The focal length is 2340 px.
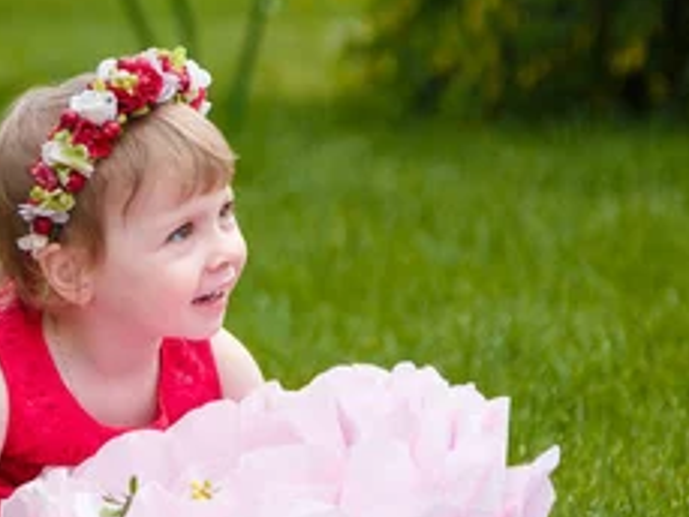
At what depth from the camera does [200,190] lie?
243 centimetres

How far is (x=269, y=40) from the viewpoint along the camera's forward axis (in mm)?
10864

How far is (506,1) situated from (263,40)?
4336mm

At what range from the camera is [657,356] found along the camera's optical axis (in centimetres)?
376

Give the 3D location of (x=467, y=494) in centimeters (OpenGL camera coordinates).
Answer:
(11, -22, -220)

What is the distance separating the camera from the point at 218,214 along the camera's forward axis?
2476mm

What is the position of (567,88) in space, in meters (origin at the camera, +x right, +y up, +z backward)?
(0.64, 0.49, -6.76)

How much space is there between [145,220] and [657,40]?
4.37 metres

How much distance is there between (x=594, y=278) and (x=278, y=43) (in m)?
6.45

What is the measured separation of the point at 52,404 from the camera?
249 centimetres

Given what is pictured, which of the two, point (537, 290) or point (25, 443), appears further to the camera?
point (537, 290)

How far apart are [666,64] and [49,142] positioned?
4.45m

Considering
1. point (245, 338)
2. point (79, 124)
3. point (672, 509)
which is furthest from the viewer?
point (245, 338)

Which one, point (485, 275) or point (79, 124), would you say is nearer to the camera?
point (79, 124)

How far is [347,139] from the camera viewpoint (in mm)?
6493

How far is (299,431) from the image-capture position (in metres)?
2.36

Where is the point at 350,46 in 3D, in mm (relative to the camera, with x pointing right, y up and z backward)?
(18, 663, -7340)

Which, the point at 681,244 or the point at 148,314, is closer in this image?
the point at 148,314

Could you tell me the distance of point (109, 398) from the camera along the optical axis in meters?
2.56

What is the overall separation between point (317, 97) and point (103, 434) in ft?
17.6

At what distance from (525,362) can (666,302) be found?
53 cm

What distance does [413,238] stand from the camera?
4.87 m

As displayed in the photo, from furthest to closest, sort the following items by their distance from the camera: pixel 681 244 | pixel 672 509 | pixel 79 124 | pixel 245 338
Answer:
pixel 681 244 → pixel 245 338 → pixel 672 509 → pixel 79 124
